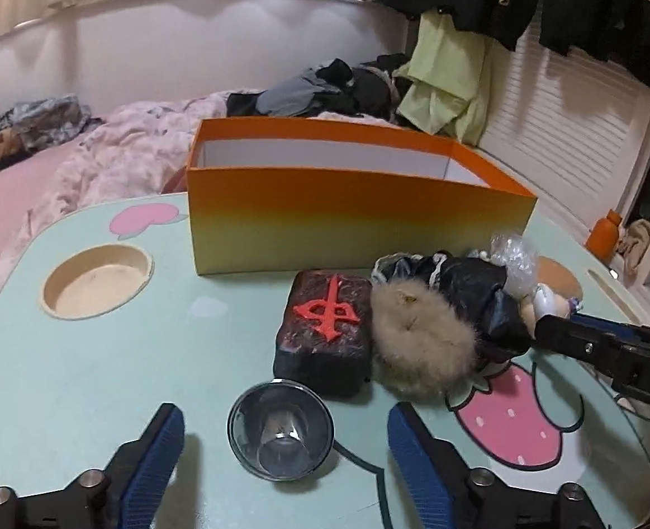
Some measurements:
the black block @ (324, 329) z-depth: 5 in
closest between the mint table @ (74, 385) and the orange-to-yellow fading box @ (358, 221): the mint table
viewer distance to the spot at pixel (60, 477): 3 in
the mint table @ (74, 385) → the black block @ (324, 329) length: 5 in
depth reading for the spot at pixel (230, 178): 6 in
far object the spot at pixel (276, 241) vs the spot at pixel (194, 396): the spot at pixel (276, 241)
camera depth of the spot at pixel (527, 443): 5 in
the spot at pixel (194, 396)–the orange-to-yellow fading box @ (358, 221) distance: 5 in
